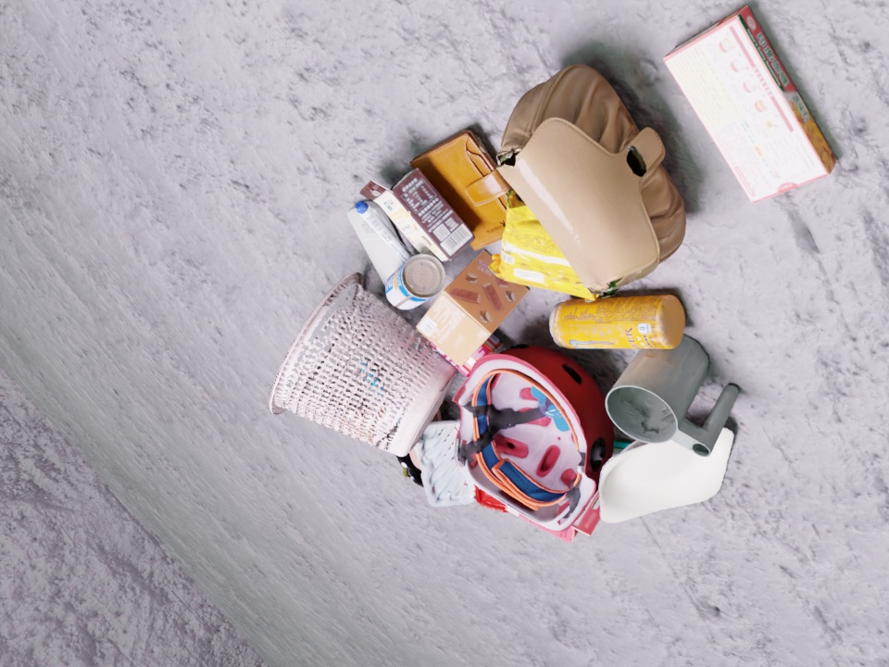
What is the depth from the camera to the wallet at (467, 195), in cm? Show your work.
Opposite edges: (433, 146), (501, 237)
Real size across the view ≈ 12.9 cm
Size in the image = √((501 - 433)² + (237 - 146)²) = 114 px
Focal length ≈ 850 px
Depth = focal length × real size / size in the image = 850 × 12.9 / 114 = 96.2 cm
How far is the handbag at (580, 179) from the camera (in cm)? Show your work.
Opposite edges: (530, 90), (661, 261)
Real size across the view ≈ 19.9 cm
Size in the image = √((661 - 530)² + (261 - 90)²) = 215 px
Depth = focal length × real size / size in the image = 850 × 19.9 / 215 = 78.7 cm
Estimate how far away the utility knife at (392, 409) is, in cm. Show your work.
Opposite edges: (393, 352), (393, 454)
Real size across the view ≈ 15.4 cm
Size in the image = 454 - 352 = 102 px
Depth = focal length × real size / size in the image = 850 × 15.4 / 102 = 128.3 cm
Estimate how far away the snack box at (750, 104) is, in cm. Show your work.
Opposite edges: (703, 31), (798, 187)
Real size across the view ≈ 15.6 cm
Size in the image = √((798 - 703)² + (187 - 31)²) = 183 px
Depth = focal length × real size / size in the image = 850 × 15.6 / 183 = 72.5 cm
